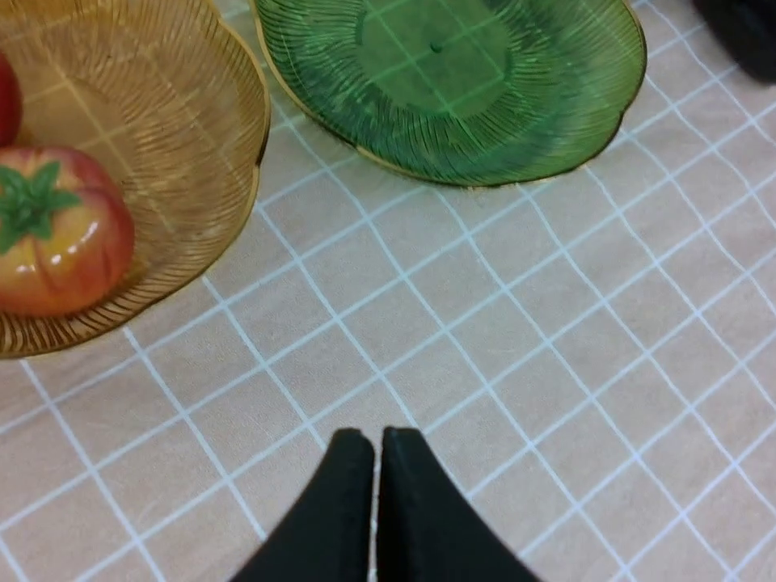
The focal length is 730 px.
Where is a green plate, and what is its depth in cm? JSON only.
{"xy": [449, 89], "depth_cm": 46.2}
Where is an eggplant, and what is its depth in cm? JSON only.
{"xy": [755, 31], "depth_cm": 49.9}
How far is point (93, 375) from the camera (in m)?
0.36
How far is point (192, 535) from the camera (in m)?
0.35
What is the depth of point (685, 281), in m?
0.45
